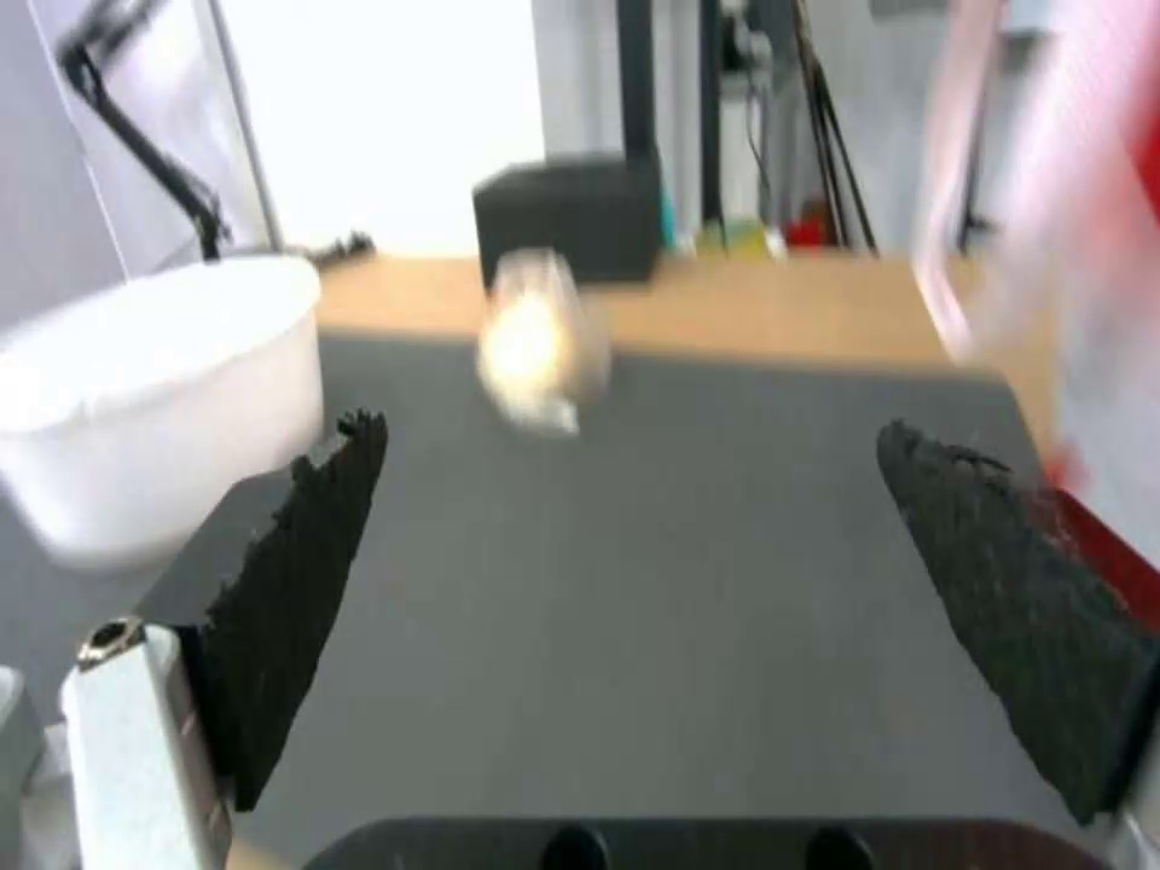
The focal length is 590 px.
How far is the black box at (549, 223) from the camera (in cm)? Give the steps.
Real size ≈ 20.8 cm
Edges: (478, 228), (660, 216)
Apparent size = sqrt((660 - 478)^2 + (228 - 216)^2) = 182 px
Distance = focal length * real size / apparent size = 590 * 20.8 / 182 = 67.4 cm
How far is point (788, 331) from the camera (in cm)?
53.5
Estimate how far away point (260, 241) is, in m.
1.000
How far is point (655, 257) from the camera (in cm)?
67.4
